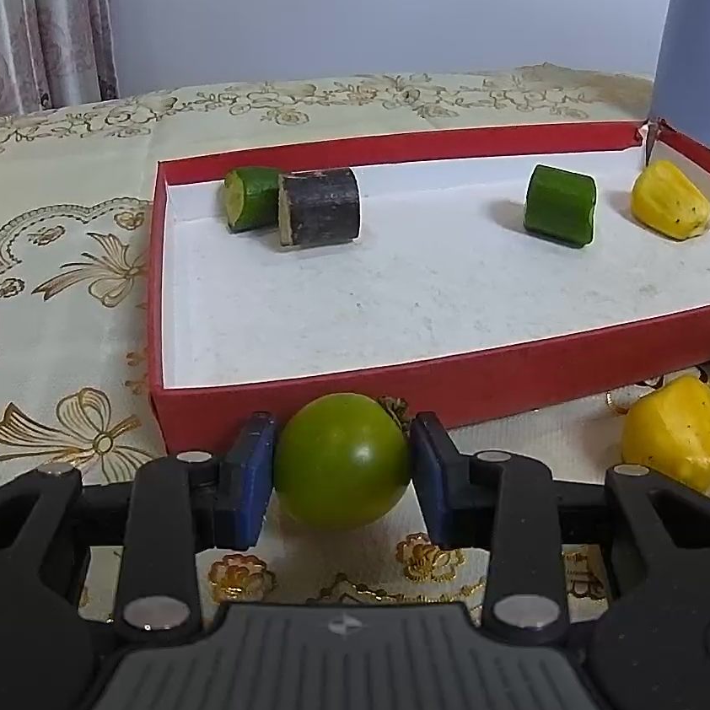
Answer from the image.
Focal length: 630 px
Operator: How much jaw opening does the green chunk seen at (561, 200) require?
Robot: 34 mm wide.
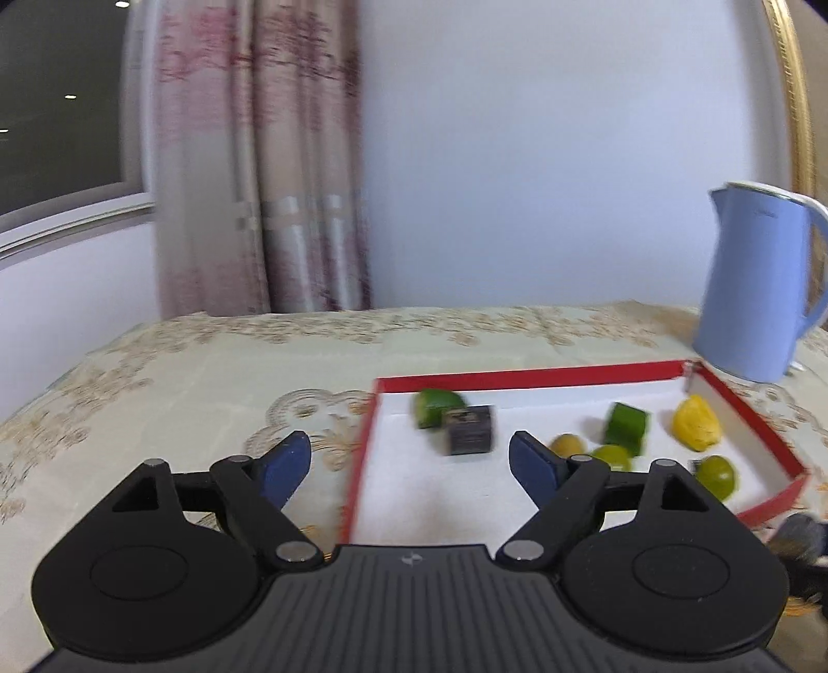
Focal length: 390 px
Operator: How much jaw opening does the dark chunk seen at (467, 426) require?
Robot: 32 mm wide.
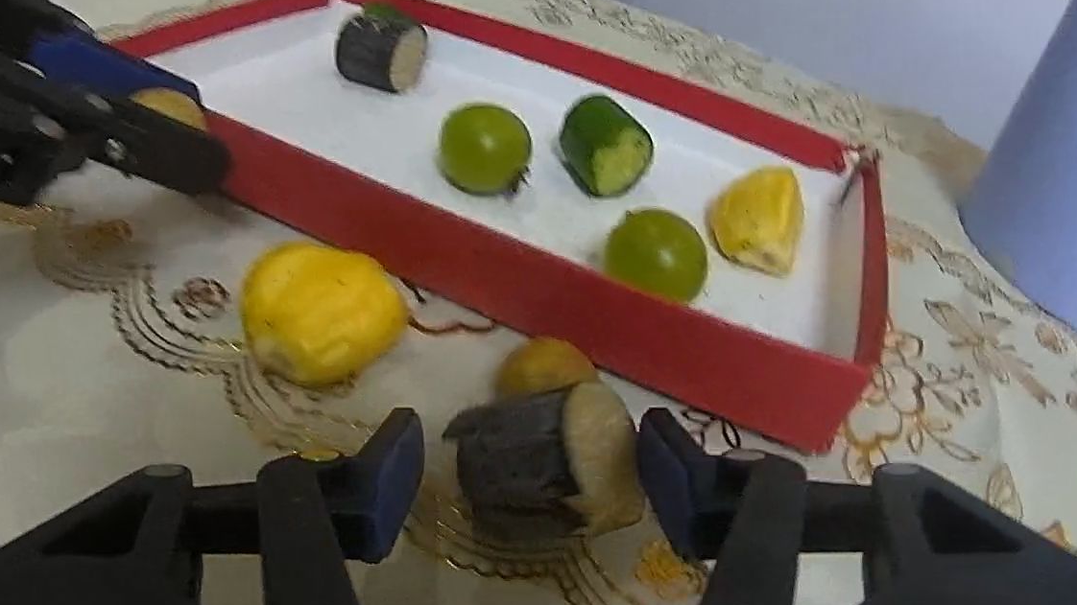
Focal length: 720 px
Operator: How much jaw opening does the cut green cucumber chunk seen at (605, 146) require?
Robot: 42 mm wide.
